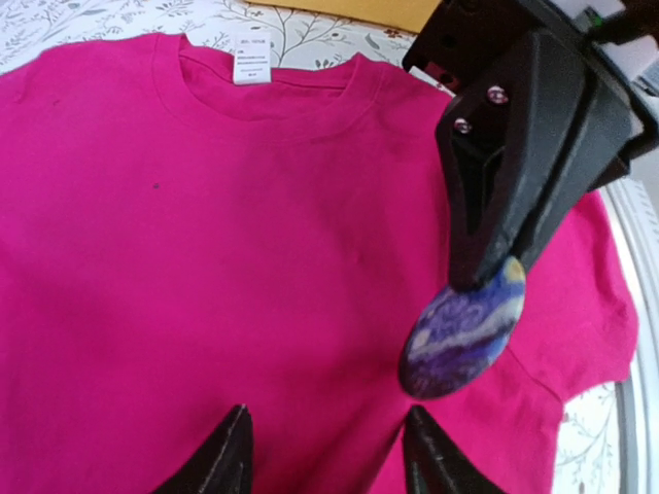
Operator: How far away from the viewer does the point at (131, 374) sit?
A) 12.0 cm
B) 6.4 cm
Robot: A) 12.0 cm
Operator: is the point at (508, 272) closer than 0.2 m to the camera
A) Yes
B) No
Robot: A) Yes
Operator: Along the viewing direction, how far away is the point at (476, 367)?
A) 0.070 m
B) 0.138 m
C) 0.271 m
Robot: A) 0.070 m
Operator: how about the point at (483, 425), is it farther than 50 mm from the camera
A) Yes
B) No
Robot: A) Yes
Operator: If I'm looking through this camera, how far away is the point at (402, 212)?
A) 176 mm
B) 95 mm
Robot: A) 176 mm
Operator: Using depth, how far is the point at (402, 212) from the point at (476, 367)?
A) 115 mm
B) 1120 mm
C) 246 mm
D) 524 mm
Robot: A) 115 mm
